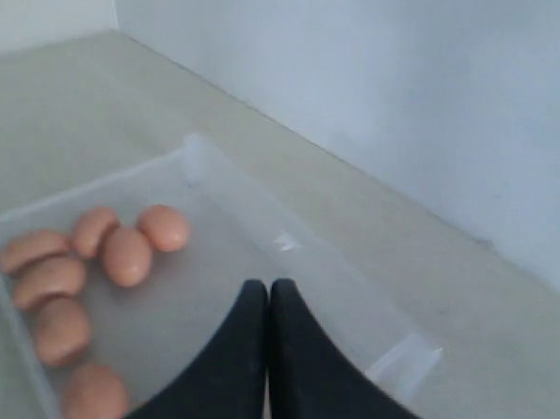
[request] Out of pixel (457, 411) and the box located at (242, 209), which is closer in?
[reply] pixel (457, 411)
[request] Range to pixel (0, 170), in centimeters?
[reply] approx. 55.7 cm
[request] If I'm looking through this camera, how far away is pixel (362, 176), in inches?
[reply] approx. 25.1 in
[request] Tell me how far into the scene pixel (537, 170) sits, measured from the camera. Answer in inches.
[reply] approx. 18.1 in
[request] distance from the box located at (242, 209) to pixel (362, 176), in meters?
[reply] approx. 0.206 m
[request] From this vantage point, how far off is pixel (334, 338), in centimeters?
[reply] approx. 43.4 cm
